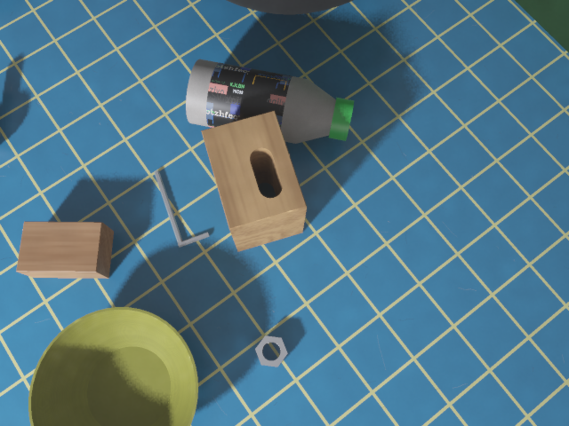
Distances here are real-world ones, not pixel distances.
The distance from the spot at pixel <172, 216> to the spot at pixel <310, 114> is 5 inches.
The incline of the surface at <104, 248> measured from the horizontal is 90°.
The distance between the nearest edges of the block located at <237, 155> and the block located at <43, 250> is 3 inches.
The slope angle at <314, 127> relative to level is 61°.
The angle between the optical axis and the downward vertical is 16°.
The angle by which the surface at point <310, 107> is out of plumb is 60°.
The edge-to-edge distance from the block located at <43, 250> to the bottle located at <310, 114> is 4 inches.
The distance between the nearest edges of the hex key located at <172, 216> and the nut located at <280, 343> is 3 inches.
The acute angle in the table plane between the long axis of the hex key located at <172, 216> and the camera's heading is 22°.
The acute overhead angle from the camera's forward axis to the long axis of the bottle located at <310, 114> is 80°.
